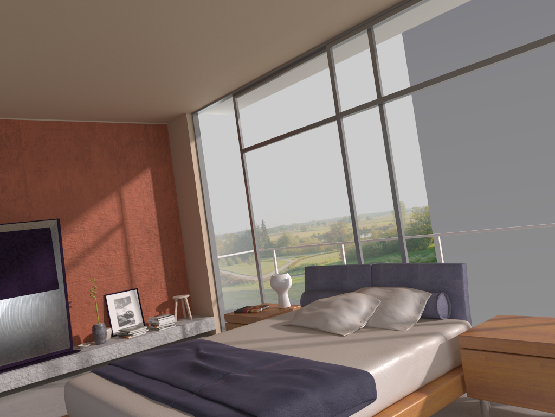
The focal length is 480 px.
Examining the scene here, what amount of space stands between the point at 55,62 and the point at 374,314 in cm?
356

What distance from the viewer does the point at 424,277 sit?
3.71 m

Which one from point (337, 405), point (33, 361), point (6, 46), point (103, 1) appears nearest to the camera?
point (337, 405)

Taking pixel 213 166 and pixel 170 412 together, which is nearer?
pixel 170 412

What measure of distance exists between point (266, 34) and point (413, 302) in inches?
107

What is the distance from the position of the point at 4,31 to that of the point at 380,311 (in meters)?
3.54

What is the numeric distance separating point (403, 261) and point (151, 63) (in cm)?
309

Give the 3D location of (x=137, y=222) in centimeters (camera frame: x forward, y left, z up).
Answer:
(677, 197, -19)

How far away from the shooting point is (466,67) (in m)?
3.76

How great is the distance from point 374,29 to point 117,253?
4314 mm

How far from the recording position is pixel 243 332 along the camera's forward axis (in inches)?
156

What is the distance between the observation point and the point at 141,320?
21.5 feet

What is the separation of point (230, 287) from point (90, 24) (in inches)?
808

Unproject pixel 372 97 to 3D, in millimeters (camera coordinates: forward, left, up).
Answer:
(23984, -4719, 5531)

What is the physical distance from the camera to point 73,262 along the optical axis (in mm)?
6148

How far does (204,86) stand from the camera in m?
5.72

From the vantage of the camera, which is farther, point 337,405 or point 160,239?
point 160,239

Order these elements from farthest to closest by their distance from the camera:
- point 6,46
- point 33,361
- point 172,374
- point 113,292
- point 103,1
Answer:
1. point 113,292
2. point 33,361
3. point 6,46
4. point 103,1
5. point 172,374

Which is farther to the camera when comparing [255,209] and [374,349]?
[255,209]

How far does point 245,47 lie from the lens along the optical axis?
4684mm

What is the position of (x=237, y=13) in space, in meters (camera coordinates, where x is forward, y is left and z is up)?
(3.92, 0.33, 1.59)

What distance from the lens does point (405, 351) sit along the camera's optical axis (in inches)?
112

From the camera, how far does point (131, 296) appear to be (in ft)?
21.5
